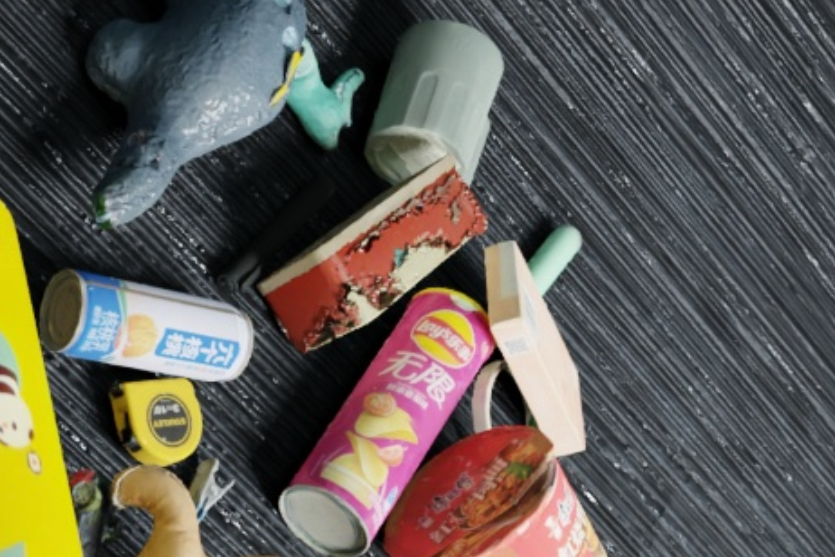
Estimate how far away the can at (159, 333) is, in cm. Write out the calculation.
Opposite edges: (40, 307), (253, 348)
Actual size ≈ 14.0 cm
Size in the image = √((253 - 40)² + (348 - 307)²) = 217 px
Focal length ≈ 1660 px
Depth = focal length × actual size / size in the image = 1660 × 14.0 / 217 = 107.1 cm
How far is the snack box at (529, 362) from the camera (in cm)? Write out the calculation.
Opposite edges: (489, 247), (577, 454)
Actual size ≈ 16.9 cm
Size in the image = √((577 - 489)² + (454 - 247)²) = 225 px
Depth = focal length × actual size / size in the image = 1660 × 16.9 / 225 = 124.7 cm
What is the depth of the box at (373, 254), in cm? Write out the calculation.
Opposite edges: (280, 327), (471, 190)
Actual size ≈ 16.7 cm
Size in the image = √((471 - 280)² + (327 - 190)²) = 235 px
Depth = focal length × actual size / size in the image = 1660 × 16.7 / 235 = 118.0 cm
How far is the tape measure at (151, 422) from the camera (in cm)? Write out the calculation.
Opposite edges: (113, 421), (203, 421)
Actual size ≈ 5.8 cm
Size in the image = 203 - 113 = 90 px
Depth = focal length × actual size / size in the image = 1660 × 5.8 / 90 = 107.0 cm
